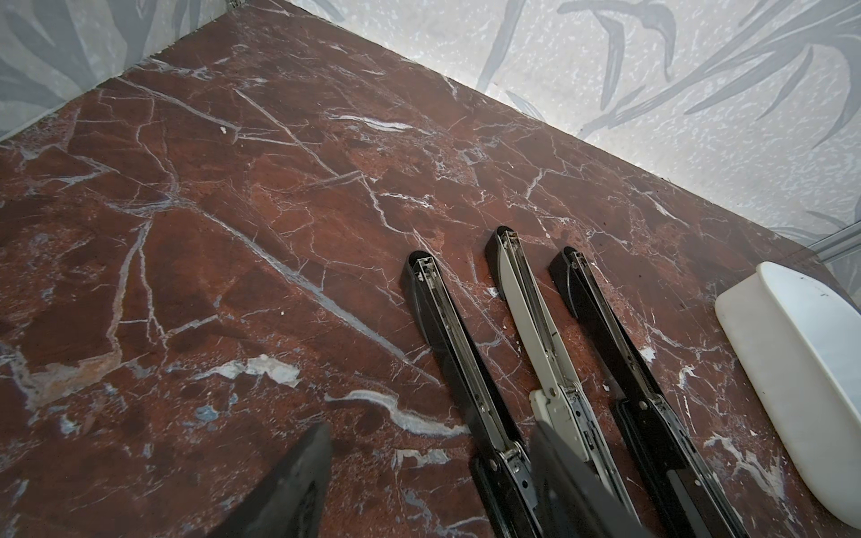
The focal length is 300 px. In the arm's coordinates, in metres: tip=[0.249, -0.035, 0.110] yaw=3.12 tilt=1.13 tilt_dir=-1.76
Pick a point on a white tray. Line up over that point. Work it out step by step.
White tray: pixel (776, 318)
Going straight down, the gripper lands at: (365, 472)
Gap right in the picture ≈ 0.400 m
Gap up in the picture ≈ 0.126 m
Picture right, in the arm's axes = (cos(yaw), sin(yaw)) = (cos(3.12), sin(3.12)) = (-1.000, 0.022)
Picture up, in the arm's axes = (-sin(yaw), cos(yaw)) = (-0.022, -1.000)
Move = gap right × picture right + gap up × picture up = 0.400 × (-1.000, 0.022) + 0.126 × (-0.022, -1.000) = (-0.403, -0.117) m
Goal = tip + move = (0.249, -0.035) + (-0.403, -0.117) = (-0.154, -0.152) m
Distance to move = √((-0.403)² + (-0.117)²) = 0.420 m
Lined up before moving (within 0.02 m)? 0.420 ≥ 0.02, so no
